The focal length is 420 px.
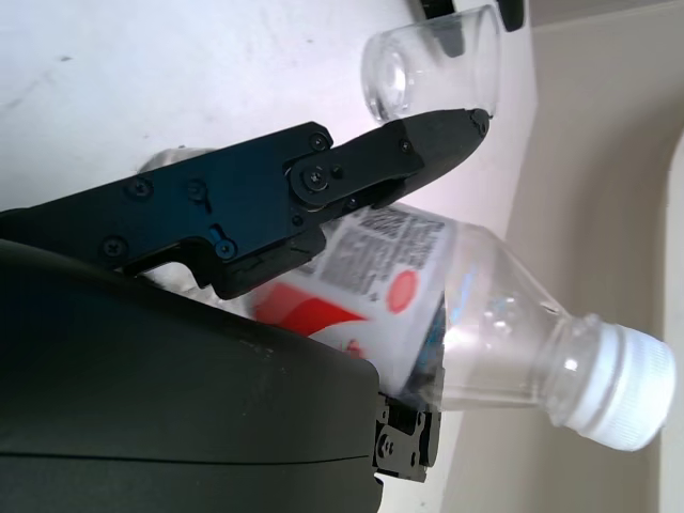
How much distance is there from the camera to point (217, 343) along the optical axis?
0.062m

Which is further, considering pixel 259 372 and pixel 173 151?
pixel 173 151

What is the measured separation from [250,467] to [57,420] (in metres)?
0.030

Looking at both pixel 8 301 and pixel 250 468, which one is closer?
pixel 8 301

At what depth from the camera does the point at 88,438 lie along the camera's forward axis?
0.048 meters

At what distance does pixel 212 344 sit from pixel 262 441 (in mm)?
19

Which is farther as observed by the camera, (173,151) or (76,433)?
(173,151)

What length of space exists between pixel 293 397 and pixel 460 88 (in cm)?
25.9

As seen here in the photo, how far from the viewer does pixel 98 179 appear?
0.153m

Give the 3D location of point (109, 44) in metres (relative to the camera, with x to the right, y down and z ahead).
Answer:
(-0.088, -0.078, 0.151)

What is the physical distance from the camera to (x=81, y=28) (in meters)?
0.143

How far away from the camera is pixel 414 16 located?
0.337 metres

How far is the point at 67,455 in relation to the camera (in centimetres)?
4.7

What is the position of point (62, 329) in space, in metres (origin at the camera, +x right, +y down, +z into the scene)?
(-0.033, 0.008, 0.048)

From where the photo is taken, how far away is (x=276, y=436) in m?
0.070

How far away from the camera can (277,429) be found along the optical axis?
0.230 feet

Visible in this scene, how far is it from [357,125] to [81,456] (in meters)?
0.275
